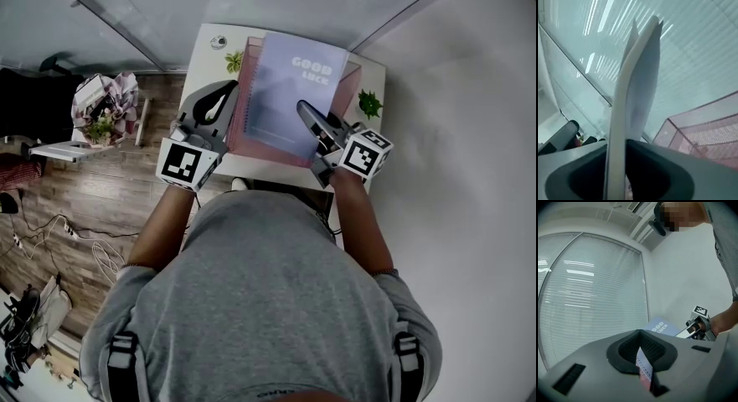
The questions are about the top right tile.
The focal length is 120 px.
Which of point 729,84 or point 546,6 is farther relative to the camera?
point 546,6

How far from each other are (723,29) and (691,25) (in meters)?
0.104

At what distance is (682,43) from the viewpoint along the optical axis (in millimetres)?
395

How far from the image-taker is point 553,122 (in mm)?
3744

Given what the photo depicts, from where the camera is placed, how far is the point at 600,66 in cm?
73.0

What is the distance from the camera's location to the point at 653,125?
840mm

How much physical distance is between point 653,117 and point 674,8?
619 millimetres

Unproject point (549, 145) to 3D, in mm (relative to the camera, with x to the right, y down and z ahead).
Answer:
(-129, 73, 144)

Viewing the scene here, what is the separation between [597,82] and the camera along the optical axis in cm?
86.9

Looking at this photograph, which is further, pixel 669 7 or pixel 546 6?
pixel 546 6

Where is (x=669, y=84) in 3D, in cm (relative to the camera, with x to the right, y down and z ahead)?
(15.0, -7.0, 55.3)

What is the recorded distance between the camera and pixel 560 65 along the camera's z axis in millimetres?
1083

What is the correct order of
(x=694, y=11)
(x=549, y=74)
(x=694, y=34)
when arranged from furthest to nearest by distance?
1. (x=549, y=74)
2. (x=694, y=34)
3. (x=694, y=11)

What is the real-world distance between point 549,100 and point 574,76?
155.17 inches

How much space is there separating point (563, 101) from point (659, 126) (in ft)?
7.317

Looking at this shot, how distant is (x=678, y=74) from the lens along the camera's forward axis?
1.610 feet

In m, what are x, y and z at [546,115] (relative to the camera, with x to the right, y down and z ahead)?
(-3.366, 0.668, 3.628)

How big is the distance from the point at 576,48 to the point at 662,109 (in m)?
0.742

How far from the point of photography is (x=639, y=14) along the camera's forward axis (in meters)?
0.392

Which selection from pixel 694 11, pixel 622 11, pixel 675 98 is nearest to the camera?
pixel 694 11

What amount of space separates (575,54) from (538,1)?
25.68 inches

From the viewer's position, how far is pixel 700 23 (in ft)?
1.047
